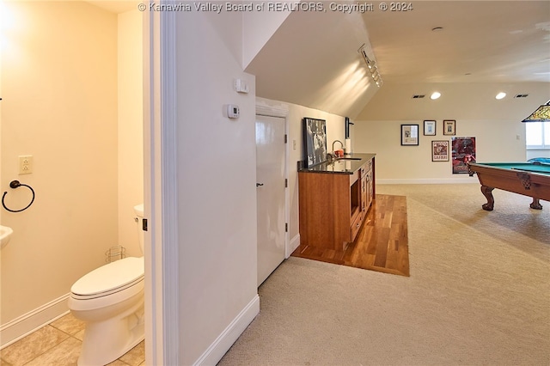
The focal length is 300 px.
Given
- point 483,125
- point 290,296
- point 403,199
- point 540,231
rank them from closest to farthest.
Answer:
point 290,296 → point 540,231 → point 403,199 → point 483,125

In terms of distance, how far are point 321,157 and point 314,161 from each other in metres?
0.41

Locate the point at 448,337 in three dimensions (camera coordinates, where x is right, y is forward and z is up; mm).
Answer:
(1067, 1868, -951)

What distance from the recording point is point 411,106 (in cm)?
731

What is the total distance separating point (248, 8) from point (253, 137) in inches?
31.1

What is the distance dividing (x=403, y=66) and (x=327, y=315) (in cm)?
411

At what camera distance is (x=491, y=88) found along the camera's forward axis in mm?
6684

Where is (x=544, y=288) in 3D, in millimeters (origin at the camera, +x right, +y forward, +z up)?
(2181, 2453, -852)

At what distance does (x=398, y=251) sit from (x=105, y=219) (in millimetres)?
2907

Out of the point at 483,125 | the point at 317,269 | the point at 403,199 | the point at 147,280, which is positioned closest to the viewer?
the point at 147,280

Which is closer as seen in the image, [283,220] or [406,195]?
[283,220]

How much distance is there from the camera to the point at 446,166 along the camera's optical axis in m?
8.02

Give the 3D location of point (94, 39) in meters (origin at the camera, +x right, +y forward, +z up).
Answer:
(-1.37, 2.31, 1.09)

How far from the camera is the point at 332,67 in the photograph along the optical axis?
318 centimetres

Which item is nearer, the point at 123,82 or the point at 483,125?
the point at 123,82

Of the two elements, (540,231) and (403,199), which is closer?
(540,231)

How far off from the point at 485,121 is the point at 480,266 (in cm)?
646

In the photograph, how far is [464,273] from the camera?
2756 mm

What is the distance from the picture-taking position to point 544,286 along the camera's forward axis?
2482 mm

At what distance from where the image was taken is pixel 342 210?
3.28 metres

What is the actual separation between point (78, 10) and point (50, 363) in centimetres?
233

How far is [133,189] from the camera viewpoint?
2.50m

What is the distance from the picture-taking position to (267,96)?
262cm
